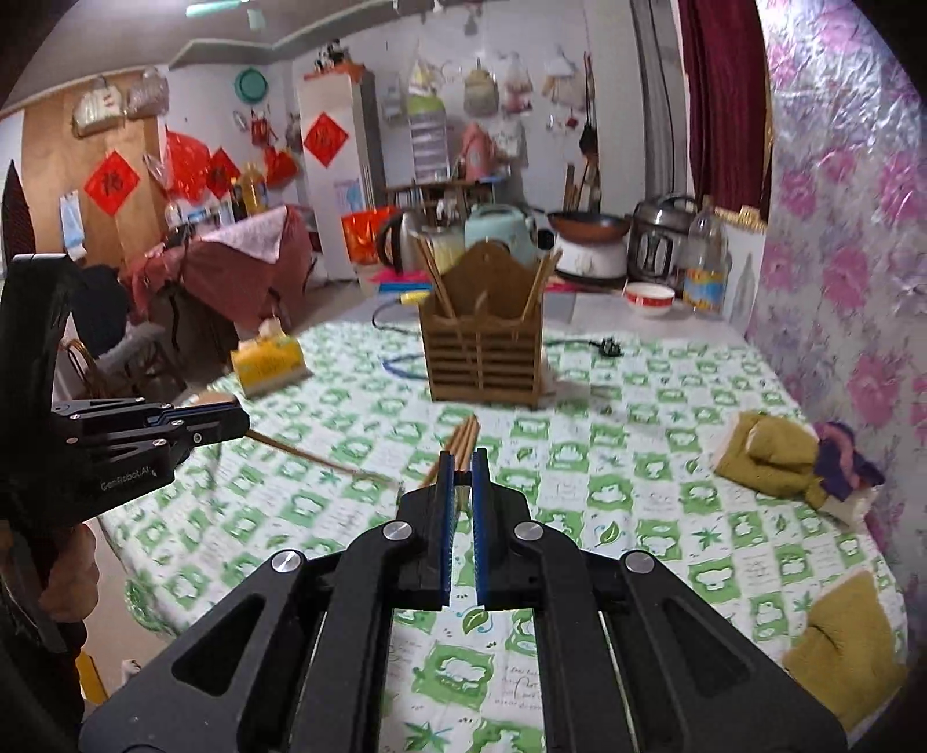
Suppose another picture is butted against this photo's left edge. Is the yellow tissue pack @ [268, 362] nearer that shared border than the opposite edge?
yes
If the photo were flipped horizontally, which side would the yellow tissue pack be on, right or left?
right
